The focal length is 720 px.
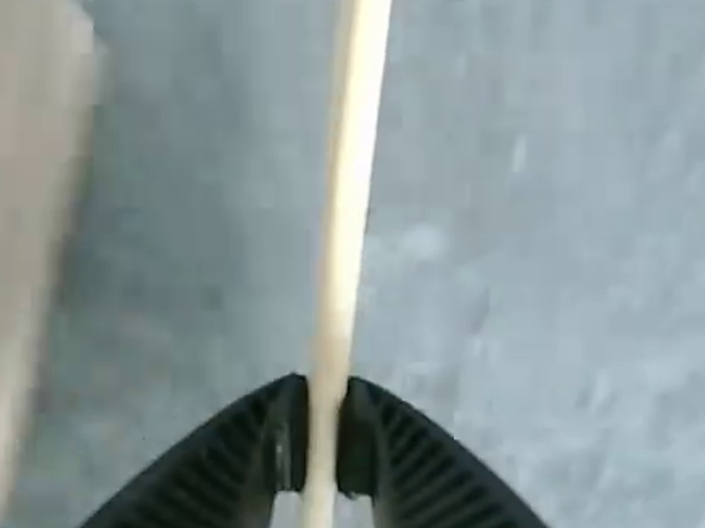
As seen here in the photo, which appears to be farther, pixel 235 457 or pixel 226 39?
pixel 226 39

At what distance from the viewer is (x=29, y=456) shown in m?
0.186

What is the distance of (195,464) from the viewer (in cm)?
10.0

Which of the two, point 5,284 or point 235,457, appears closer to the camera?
point 235,457

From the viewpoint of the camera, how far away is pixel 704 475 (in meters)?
0.174

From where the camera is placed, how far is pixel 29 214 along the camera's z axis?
178mm

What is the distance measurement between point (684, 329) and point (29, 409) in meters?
0.163

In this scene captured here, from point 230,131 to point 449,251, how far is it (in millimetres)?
62

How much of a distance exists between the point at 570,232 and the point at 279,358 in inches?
3.07

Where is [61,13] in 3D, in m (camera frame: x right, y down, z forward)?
(-0.069, -0.060, 0.175)

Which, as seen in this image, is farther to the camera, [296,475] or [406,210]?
[406,210]

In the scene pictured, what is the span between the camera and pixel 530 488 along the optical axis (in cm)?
17.7

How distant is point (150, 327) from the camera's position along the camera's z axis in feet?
0.603

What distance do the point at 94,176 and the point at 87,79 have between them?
0.024 meters

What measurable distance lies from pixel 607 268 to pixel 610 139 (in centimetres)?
3.1

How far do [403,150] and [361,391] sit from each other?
0.077 metres

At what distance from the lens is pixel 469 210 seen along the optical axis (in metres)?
0.177

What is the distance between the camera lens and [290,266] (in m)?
0.181

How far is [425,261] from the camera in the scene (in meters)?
0.178

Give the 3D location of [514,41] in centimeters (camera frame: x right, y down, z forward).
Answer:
(3.9, -5.4, 17.5)

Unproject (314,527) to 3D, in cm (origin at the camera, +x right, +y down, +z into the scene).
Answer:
(-0.7, 4.7, 12.9)
